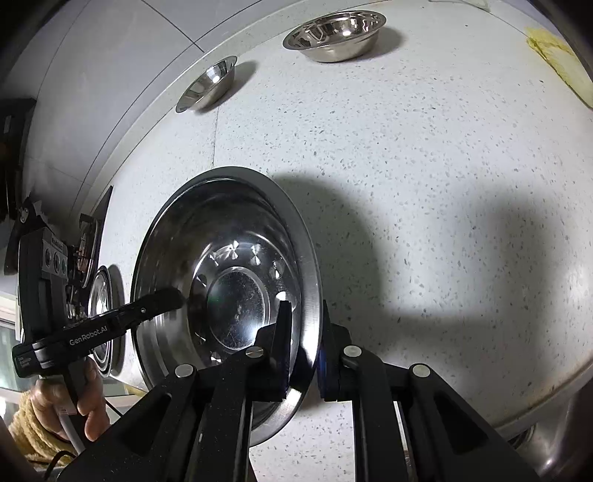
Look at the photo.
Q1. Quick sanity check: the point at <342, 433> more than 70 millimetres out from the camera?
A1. Yes

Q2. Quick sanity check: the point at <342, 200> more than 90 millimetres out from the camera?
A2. Yes

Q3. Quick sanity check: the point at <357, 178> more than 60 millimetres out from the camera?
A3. Yes

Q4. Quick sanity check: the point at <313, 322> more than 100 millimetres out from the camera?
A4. No

